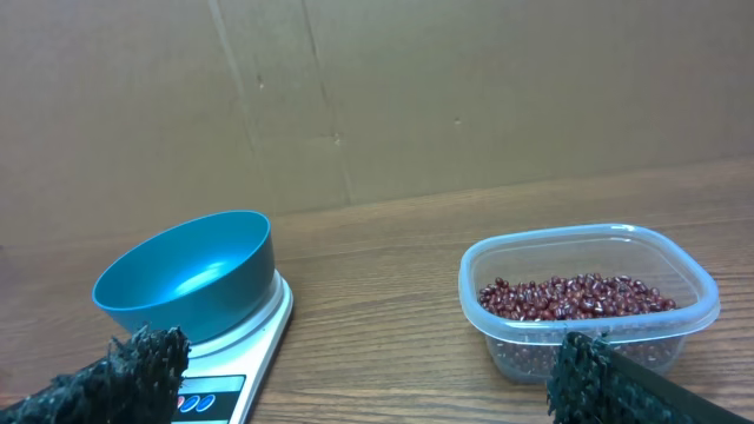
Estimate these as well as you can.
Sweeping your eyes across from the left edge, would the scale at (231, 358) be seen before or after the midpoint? before
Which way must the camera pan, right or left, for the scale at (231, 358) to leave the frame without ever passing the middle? right
